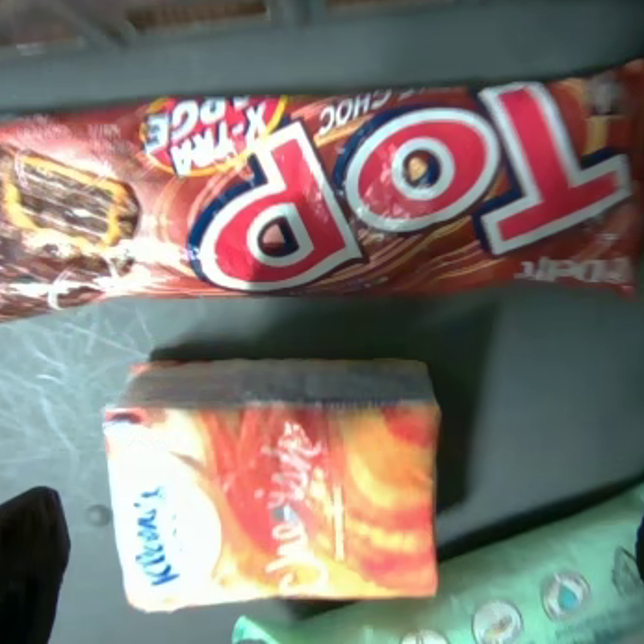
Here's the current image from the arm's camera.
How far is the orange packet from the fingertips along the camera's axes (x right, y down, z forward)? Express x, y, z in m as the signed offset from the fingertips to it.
(-0.015, -0.004, 0.034)
